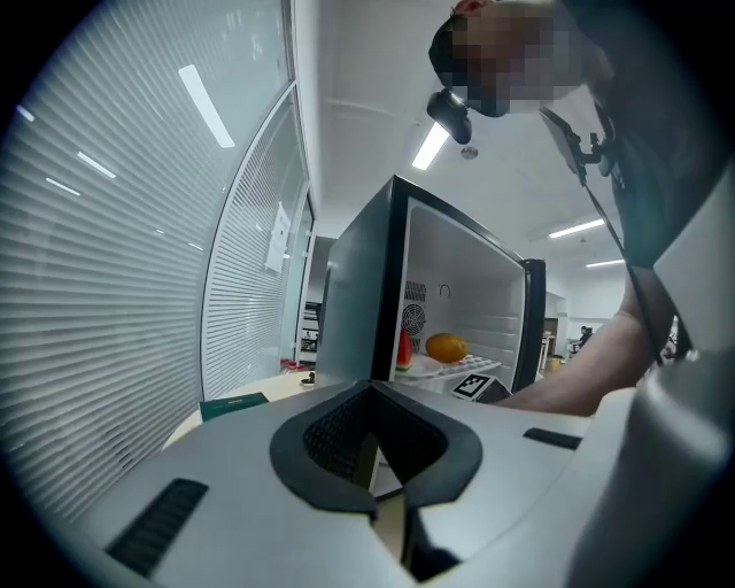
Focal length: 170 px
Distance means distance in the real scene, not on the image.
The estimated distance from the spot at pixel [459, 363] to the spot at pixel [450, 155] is 318 cm.
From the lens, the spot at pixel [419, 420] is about 7 cm away.
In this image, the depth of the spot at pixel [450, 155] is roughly 214 cm.
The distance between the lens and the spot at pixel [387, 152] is 229 cm.
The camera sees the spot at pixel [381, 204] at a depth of 20 cm.
